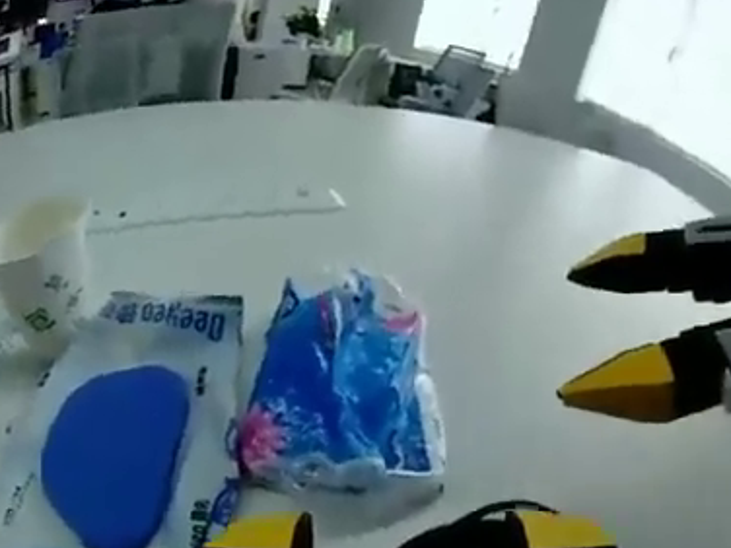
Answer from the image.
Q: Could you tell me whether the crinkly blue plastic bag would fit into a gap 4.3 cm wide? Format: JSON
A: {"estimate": false}
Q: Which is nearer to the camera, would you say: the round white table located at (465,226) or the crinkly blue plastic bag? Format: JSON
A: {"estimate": "crinkly blue plastic bag"}
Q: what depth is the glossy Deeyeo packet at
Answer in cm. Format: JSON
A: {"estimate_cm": 16.0}
